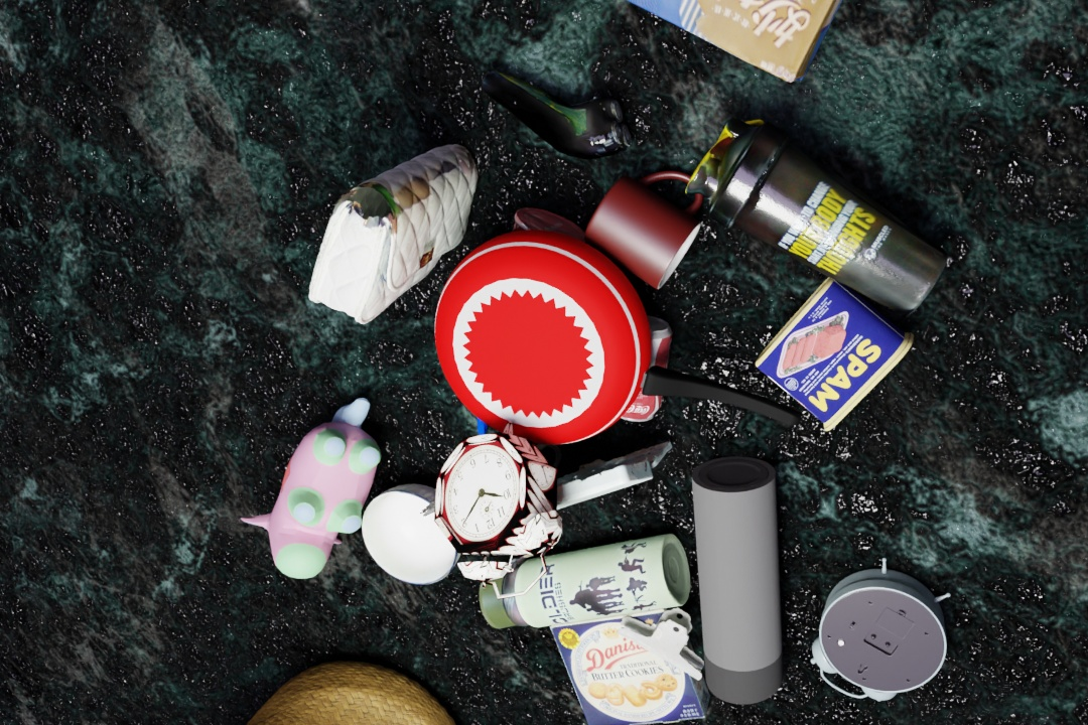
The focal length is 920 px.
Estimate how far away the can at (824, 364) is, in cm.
85.1
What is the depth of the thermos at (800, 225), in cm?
80.0
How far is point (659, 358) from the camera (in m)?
0.887
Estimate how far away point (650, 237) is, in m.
0.820
